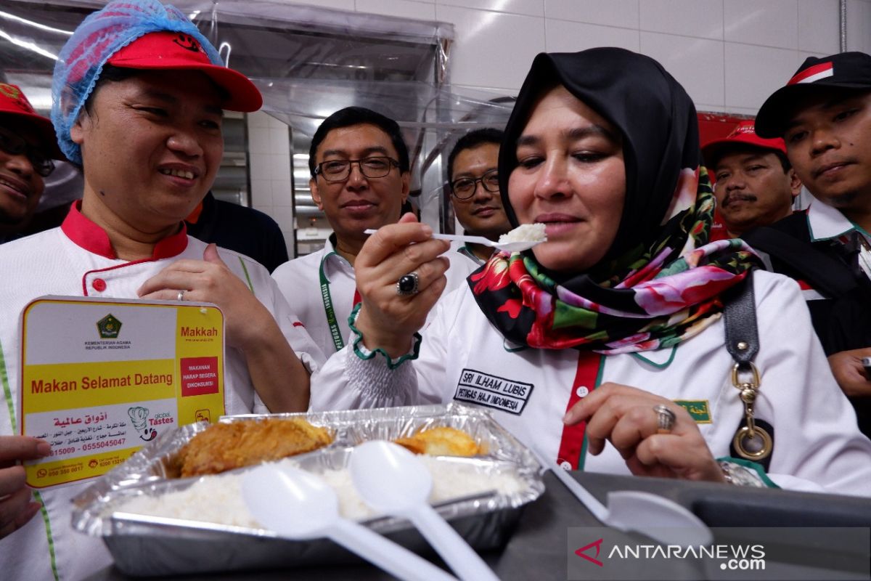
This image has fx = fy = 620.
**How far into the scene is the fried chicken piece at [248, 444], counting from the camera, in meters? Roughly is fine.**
Approximately 0.47 m.

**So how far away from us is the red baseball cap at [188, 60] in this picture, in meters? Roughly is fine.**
0.67 m.

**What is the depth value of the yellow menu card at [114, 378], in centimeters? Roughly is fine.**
Somewhere near 57 cm.

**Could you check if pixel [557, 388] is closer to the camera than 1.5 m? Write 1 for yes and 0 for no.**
1

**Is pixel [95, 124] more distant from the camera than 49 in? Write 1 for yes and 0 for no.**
0

